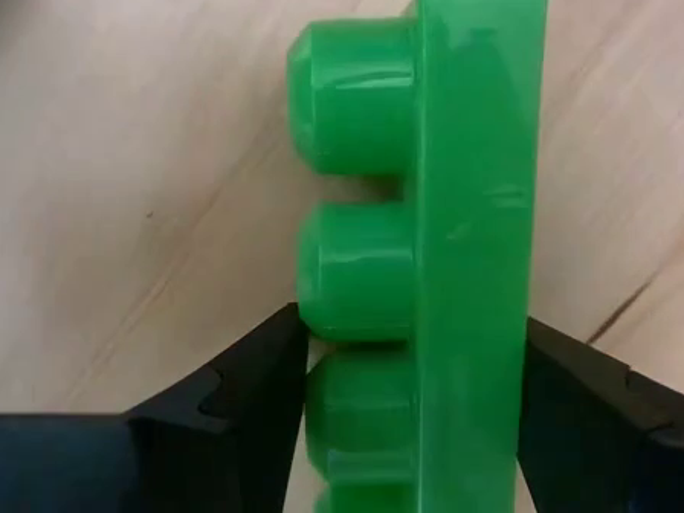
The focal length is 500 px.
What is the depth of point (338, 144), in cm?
8.3
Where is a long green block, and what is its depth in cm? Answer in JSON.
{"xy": [458, 223], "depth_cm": 7.9}
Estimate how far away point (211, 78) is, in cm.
9.7
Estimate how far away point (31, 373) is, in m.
0.104
